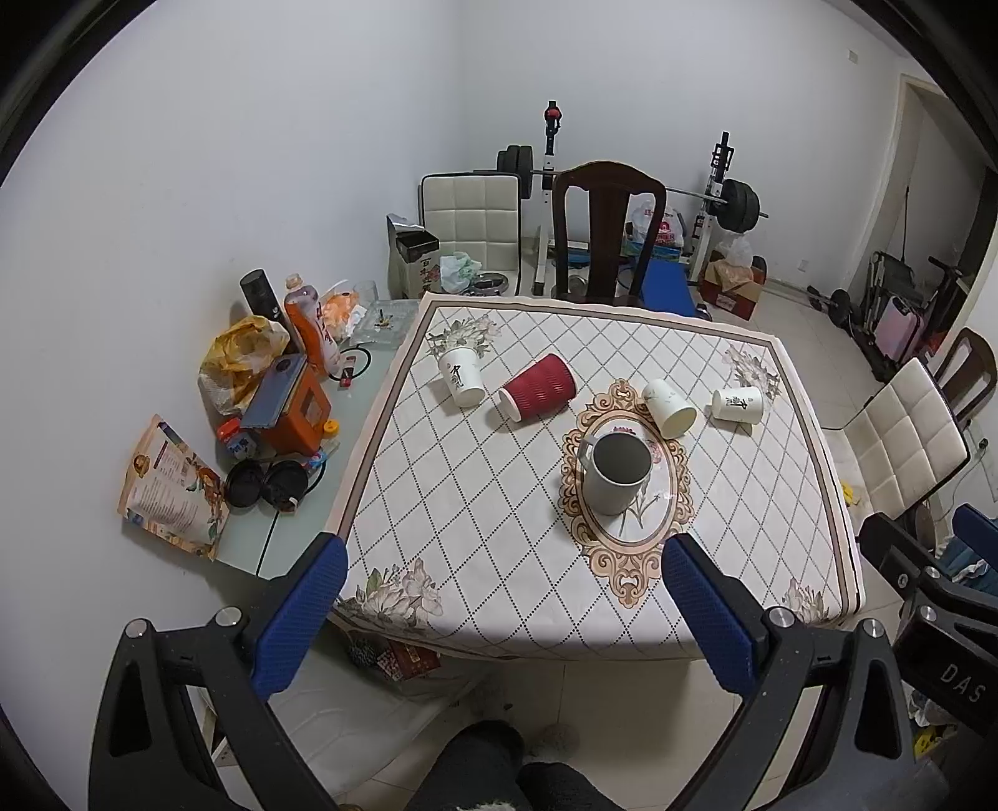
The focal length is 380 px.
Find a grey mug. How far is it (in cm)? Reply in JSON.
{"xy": [615, 463], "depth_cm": 51.9}
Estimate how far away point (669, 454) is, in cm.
59.5
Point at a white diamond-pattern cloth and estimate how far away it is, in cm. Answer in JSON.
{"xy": [448, 511], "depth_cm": 54.7}
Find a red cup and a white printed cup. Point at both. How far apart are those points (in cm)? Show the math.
Red cup: at (546, 384), depth ≈ 60.7 cm
White printed cup: at (459, 364), depth ≈ 64.7 cm
Gap across the image ≈ 14.8 cm
Depth gap = 64.7 - 60.7 = 4.0 cm
Distance = sqrt(gap across the image^2 + depth gap^2) = sqrt(14.8^2 + 4.0^2) = 15.3 cm
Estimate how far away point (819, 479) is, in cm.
54.2
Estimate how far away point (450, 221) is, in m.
1.408
